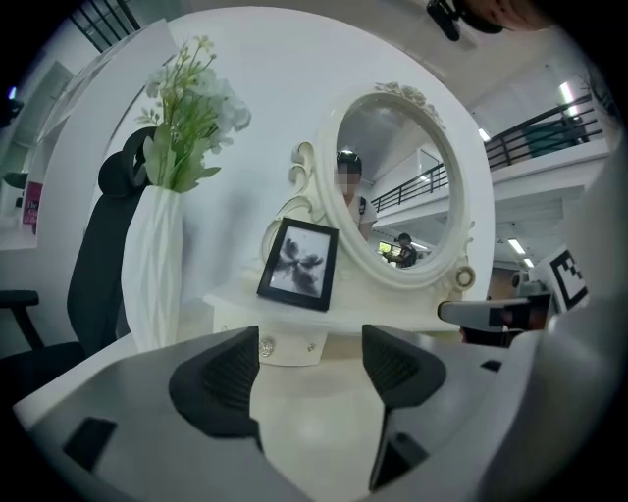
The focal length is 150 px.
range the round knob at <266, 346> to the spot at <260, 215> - 27.1 cm
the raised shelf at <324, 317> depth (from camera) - 20.4 cm
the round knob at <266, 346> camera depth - 17.9 cm
